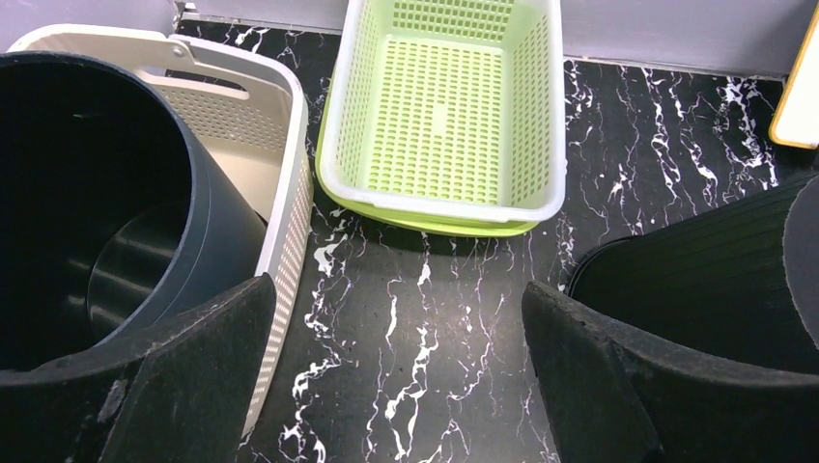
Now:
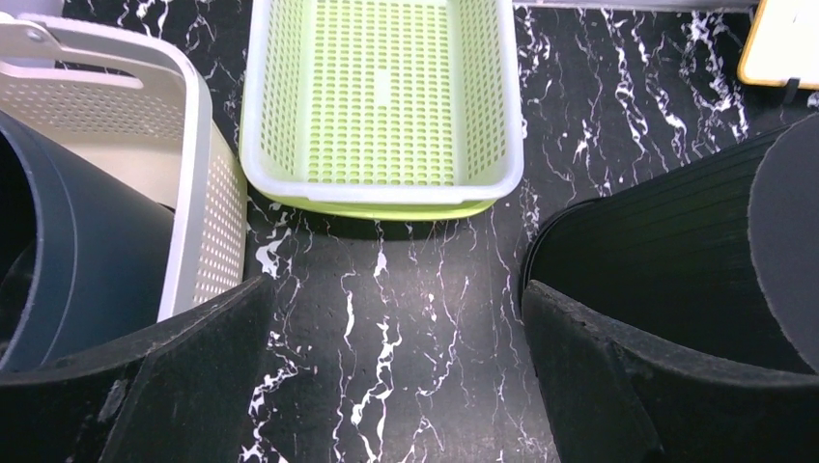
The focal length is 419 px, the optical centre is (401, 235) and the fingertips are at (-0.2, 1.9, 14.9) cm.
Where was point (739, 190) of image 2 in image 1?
[774, 224]
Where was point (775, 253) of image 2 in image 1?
[808, 275]
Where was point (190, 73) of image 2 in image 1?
[297, 89]
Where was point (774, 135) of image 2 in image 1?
[804, 180]
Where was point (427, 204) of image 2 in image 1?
[475, 219]
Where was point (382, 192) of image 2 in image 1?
[436, 205]
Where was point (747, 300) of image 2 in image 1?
[781, 318]
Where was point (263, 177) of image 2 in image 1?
[336, 183]
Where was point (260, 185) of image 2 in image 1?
[333, 189]
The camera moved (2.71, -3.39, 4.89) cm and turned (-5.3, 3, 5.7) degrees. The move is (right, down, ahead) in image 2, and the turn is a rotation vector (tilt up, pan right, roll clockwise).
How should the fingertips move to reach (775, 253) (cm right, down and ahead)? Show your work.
Match in image 1: (808, 275)
Lens distortion: small
With the camera's turn undone = (808, 275) rotated by (5.3, -3, -5.7) degrees = (767, 198)
Shift in y = 198 − 253 = -55 px
Pixels from centre = 198 − 235 = -37 px
Depth = (focal length × move down − pixels from centre × move ahead) / shift = (419 × (-3.39) − (-37) × 4.89) / (-55) = (-1420.41 − (-180.93)) / (-55) = -1239.48 / (-55) = 22.5 cm
Right of the camera ≈ 20.4 cm
Down from the camera ≈ 1.0 cm
Offset = (right, down, depth) − fingertips = (20.4, 1.0, 22.5) − (-0.2, 1.9, 14.9) = (20.6, -0.9, 7.6) cm
Would closing now pinch that exact spot? no
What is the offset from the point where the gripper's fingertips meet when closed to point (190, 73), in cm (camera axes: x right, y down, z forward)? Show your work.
Match in image 1: (297, 89)
Lens distortion: small
With the camera's turn undone = (297, 89) rotated by (5.3, -3, -5.7) degrees = (252, 54)
Shift in x = 252 − 190 = 62 px
Pixels from centre = 252 − 401 = -149 px
Depth = (focal length × move right − pixels from centre × move ahead) / shift = (419 × 2.71 − (-149) × 4.89) / 62 = (1135.49 − (-728.61)) / 62 = 1864.1 / 62 = 30.1 cm
Right of the camera ≈ -15.3 cm
Down from the camera ≈ -11.8 cm
Offset = (right, down, depth) − fingertips = (-15.3, -11.8, 30.1) − (-0.2, 1.9, 14.9) = (-15.1, -13.7, 15.2) cm
Would closing now pinch that exact spot? no
